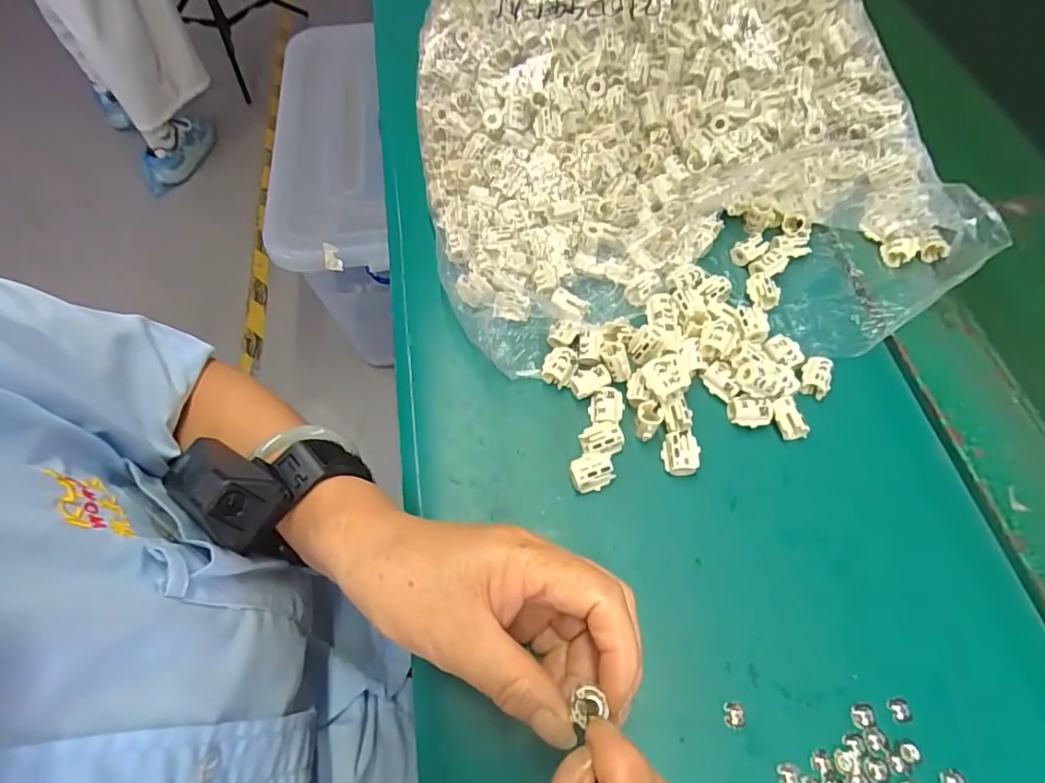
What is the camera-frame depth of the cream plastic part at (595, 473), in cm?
30.1
